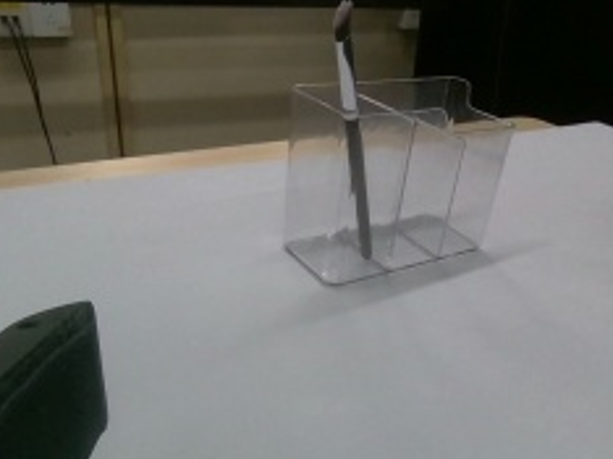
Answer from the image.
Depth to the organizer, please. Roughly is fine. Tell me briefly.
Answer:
The organizer sits 31 cm from the camera.
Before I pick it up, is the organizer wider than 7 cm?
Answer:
yep
